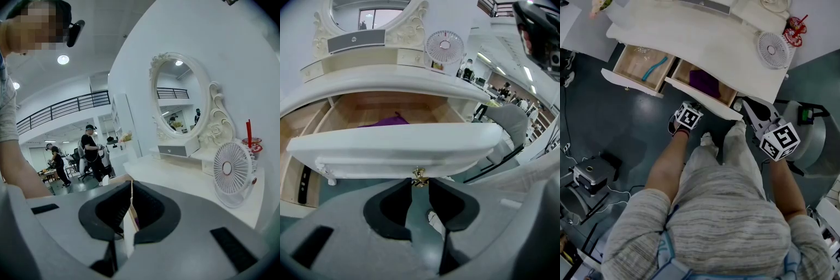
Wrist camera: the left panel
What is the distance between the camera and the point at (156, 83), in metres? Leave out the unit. 0.691
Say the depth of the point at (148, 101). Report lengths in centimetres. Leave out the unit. 93.3
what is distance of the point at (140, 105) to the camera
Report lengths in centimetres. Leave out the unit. 113.3
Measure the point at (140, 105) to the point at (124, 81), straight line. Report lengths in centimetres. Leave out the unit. 75.3
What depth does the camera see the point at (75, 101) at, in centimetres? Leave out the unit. 303.4
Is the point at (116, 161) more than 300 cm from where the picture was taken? No.
